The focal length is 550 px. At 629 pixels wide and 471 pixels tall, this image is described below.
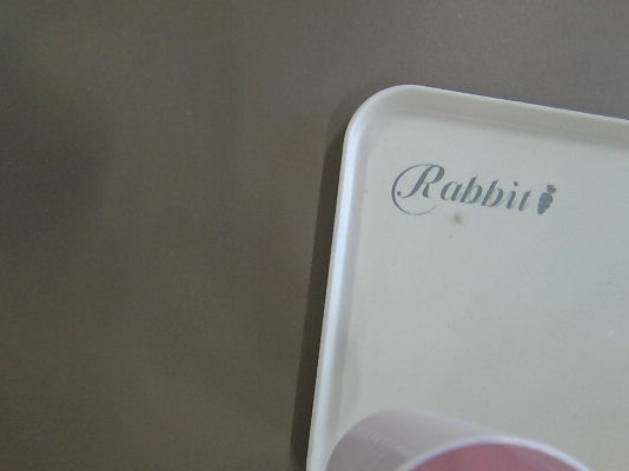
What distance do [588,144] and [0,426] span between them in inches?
12.82

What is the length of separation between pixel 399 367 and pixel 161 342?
0.117 meters

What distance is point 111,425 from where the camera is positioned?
24.9 centimetres

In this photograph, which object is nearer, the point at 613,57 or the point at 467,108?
the point at 467,108

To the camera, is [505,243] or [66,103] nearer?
[66,103]

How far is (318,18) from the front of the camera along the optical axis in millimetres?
289

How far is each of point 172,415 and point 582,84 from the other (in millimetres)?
275

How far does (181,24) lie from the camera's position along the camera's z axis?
27.7 cm

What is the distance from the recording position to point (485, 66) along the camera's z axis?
0.299m

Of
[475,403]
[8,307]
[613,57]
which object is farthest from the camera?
[613,57]

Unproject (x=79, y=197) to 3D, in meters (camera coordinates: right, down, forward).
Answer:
(-0.113, -0.018, 0.260)

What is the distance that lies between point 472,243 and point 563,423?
0.102 metres

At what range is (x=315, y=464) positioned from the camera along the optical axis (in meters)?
0.255

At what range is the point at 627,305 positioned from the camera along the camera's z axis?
293 mm

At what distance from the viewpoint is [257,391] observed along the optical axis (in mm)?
261

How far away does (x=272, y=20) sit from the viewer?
0.285 meters

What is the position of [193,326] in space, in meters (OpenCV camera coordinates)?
(-0.058, 0.044, 0.260)

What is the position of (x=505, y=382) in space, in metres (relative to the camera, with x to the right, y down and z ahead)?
(0.097, 0.074, 0.278)

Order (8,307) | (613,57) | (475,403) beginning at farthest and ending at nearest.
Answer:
1. (613,57)
2. (475,403)
3. (8,307)

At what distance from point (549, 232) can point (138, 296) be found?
21.2cm

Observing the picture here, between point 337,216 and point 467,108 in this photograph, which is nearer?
point 337,216

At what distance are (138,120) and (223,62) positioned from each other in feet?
0.169

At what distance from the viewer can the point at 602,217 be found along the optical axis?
0.974 feet
